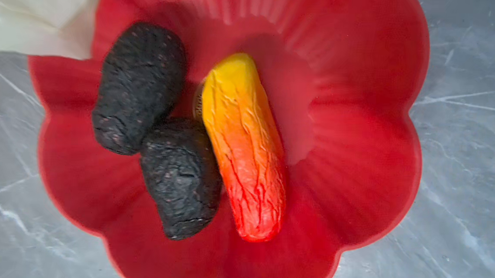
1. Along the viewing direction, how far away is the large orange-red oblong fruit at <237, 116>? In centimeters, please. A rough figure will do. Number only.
19
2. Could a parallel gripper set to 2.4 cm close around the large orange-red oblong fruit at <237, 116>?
No.
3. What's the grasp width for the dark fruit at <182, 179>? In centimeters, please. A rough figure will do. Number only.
5
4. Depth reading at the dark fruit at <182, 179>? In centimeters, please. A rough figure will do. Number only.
18
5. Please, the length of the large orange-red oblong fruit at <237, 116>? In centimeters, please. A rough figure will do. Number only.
11
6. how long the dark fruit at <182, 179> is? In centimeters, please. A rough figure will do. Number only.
7
